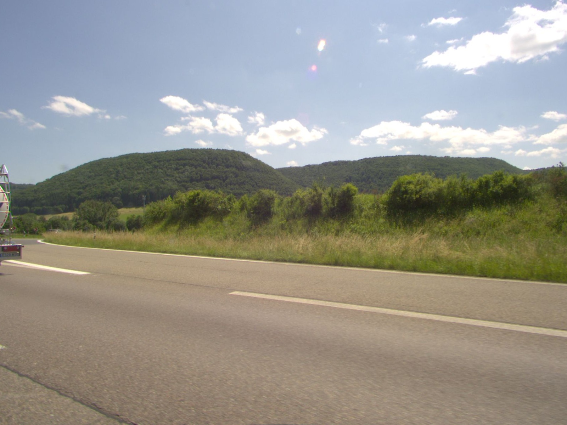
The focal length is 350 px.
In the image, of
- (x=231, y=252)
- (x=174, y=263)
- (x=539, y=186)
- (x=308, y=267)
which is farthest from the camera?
(x=539, y=186)

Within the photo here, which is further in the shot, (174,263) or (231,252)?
(231,252)

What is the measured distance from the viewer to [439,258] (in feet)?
38.2

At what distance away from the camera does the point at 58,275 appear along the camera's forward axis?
1017 cm

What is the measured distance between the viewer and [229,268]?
1204 cm

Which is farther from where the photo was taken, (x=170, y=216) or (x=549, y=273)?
(x=170, y=216)

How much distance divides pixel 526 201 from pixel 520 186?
45.1 inches

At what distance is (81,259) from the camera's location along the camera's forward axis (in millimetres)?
14791

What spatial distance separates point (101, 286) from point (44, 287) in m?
1.30

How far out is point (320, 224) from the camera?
96.5ft

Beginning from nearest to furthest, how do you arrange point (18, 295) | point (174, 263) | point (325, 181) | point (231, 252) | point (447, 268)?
1. point (18, 295)
2. point (447, 268)
3. point (174, 263)
4. point (231, 252)
5. point (325, 181)

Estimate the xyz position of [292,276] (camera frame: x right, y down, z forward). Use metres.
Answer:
(0.27, 1.79, 10.07)

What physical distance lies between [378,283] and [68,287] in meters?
7.54

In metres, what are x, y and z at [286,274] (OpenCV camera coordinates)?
(0.09, 1.80, 10.51)

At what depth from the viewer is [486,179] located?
82.9 feet

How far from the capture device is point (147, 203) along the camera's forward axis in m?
44.9

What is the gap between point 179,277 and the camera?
970 centimetres

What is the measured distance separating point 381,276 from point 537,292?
3669mm

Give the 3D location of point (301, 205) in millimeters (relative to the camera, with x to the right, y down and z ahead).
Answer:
(1732, -603, 33379)

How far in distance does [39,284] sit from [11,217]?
3.69 m

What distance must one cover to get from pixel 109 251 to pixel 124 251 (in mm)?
797

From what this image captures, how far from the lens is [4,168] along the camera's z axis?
36.7 ft

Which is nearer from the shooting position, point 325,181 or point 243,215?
point 325,181
